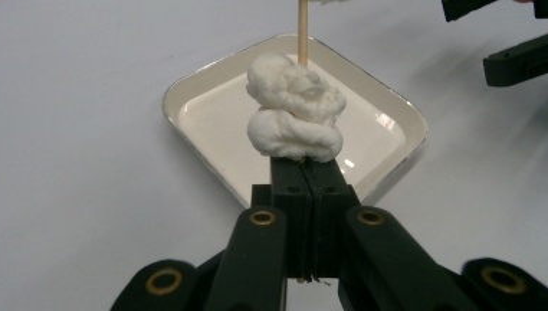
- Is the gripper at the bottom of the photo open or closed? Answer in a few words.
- Closed, or nearly so
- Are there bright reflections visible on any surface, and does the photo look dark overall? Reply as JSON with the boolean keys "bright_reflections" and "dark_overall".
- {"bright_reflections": true, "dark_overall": false}
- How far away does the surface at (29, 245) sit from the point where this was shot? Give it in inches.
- 6.6 in
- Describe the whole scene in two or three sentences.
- A black gripper reaches in from the bottom of the photo, with its tips at a soft-looking, lumpy white mass. Behind it, a shallow off-white tray with rounded corners sits on a pale surface, and a thin wooden stick rises behind the white mass. More black parts show at the upper right edge.
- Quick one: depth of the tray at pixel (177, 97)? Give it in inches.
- 8.9 in
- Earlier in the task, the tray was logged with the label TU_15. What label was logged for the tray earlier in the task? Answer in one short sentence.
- The tray was logged with the label TU_15.
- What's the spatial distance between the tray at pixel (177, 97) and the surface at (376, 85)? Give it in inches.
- 6.1 in
